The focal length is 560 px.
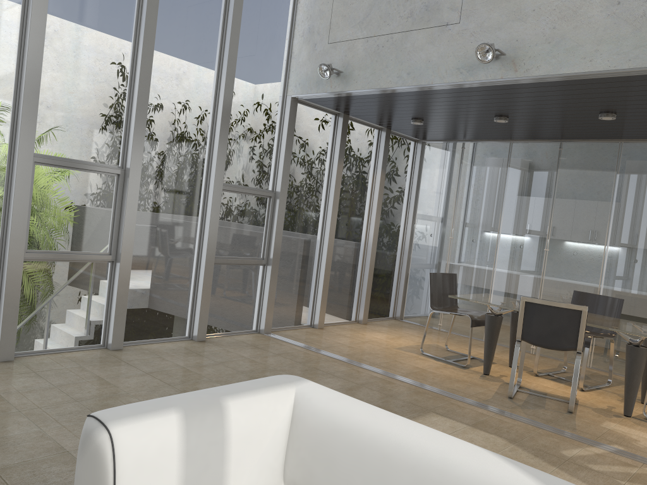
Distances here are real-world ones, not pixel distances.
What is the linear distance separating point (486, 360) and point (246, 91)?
3.72 m

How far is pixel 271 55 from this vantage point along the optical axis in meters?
6.09

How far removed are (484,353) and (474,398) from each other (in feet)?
3.14

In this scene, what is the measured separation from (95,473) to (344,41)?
499 centimetres

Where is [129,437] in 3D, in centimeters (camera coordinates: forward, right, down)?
(170, -59, 59)

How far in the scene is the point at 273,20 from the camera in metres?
6.05

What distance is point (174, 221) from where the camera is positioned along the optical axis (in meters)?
5.43

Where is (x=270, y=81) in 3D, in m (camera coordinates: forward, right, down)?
(6.12, -0.58, -1.76)

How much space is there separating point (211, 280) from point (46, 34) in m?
2.62

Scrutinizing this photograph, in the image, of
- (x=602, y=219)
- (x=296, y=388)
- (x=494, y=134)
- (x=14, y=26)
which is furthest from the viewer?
(x=494, y=134)

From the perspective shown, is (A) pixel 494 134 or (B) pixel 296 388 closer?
(B) pixel 296 388

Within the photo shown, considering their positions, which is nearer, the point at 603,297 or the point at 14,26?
the point at 14,26

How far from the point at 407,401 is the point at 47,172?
343 centimetres

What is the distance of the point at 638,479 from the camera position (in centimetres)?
352

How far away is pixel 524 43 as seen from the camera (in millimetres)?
4481

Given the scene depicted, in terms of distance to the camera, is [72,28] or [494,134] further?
[494,134]

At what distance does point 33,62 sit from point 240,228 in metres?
2.54

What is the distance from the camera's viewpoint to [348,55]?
570 centimetres

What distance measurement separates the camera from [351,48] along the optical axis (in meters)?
5.68

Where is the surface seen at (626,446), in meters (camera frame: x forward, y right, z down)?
(4.08, 2.21, 1.49)

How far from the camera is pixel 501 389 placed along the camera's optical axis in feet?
17.2

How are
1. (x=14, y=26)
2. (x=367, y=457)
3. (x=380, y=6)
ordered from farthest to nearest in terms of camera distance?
(x=380, y=6)
(x=14, y=26)
(x=367, y=457)

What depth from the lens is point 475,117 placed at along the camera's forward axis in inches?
244
